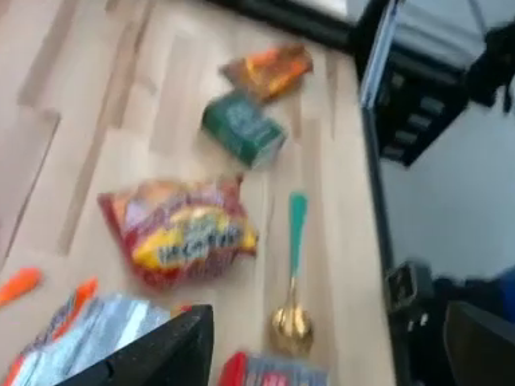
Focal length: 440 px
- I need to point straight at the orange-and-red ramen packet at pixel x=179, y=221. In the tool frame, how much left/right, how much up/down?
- The gripper should go 11.1 centimeters left and 5.6 centimeters down.
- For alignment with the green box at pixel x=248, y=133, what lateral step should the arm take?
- My estimate is 6.0 centimeters left.
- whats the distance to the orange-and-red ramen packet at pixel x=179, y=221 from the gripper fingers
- Around 29.7 centimeters, I'd say.
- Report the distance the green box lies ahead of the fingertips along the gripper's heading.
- 39.9 centimeters forward.
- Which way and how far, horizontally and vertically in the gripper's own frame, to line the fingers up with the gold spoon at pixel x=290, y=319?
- To center the gold spoon at pixel x=290, y=319 on the tool axis, the gripper moves 1.3 centimeters left and 14.9 centimeters down.
